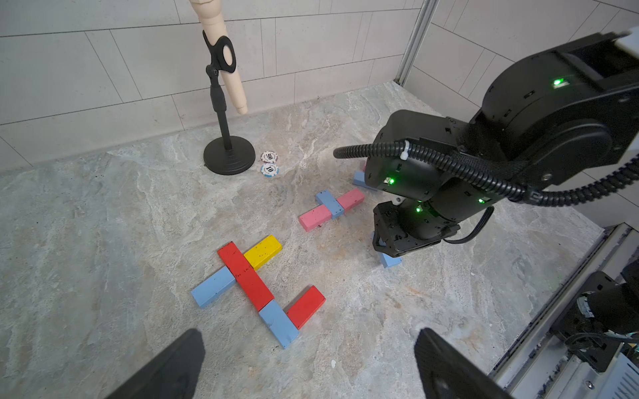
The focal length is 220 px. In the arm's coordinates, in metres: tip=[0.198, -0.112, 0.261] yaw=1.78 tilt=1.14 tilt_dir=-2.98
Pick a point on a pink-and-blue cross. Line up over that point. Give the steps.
Pink-and-blue cross: pixel (332, 207)
Where the gripper would land: (290, 377)
Gap right in the image ≈ 0.069 m
Gap up in the image ≈ 0.261 m
Image right, in the arm's axes = (cos(yaw), sin(yaw)) = (cos(1.78), sin(1.78)) = (-0.208, 0.978)
Image up, in the arm's axes = (-sin(yaw), cos(yaw)) = (-0.978, -0.208)
Move = gap right × image right + gap up × image up = 0.069 × (-0.208, 0.978) + 0.261 × (-0.978, -0.208) = (-0.270, 0.013) m
Goal = tip + move = (0.198, -0.112) + (-0.270, 0.013) = (-0.072, -0.099) m
Distance to move = √((-0.270)² + 0.013²) = 0.270 m
Already lined up (within 0.02 m)? 0.270 ≥ 0.02, so no
